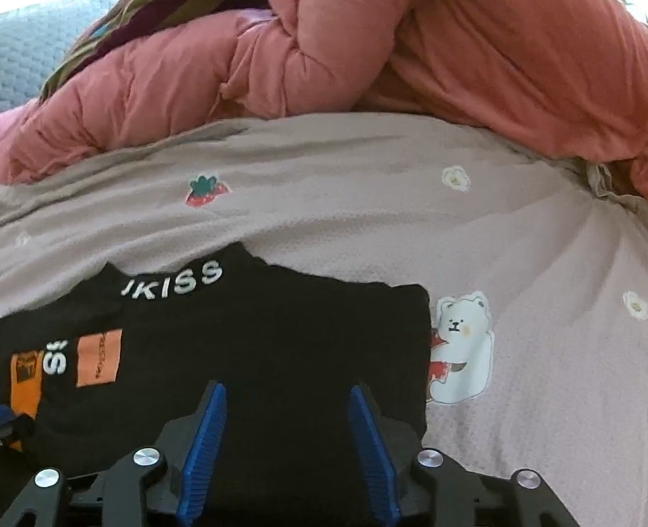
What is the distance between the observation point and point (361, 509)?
0.460 ft

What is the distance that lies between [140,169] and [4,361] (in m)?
0.316

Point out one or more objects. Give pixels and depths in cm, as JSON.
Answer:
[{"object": "beige bedsheet", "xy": [543, 330], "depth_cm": 21.8}, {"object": "bunched pink quilt", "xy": [459, 37], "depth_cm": 35.4}]

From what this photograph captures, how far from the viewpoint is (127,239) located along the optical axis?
0.321 metres

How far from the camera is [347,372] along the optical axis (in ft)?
0.666

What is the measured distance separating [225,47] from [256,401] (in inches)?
17.50

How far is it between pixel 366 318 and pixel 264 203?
17.2 cm

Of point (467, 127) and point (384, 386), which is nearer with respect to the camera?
point (384, 386)

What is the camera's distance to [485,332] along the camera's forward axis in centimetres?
22.5

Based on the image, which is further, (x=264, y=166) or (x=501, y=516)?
(x=264, y=166)

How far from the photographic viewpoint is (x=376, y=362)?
206mm

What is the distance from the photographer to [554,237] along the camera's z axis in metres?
0.288

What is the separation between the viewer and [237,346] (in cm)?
22.1

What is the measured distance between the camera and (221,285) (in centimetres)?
26.1

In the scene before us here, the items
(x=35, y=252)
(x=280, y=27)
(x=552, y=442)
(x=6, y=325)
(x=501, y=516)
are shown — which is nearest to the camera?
(x=501, y=516)

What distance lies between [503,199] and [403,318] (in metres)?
0.203

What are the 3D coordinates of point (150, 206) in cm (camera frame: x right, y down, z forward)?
(-20.1, -7.3, 36.6)

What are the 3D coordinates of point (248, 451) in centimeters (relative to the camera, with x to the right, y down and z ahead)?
(-4.0, 10.3, 16.5)
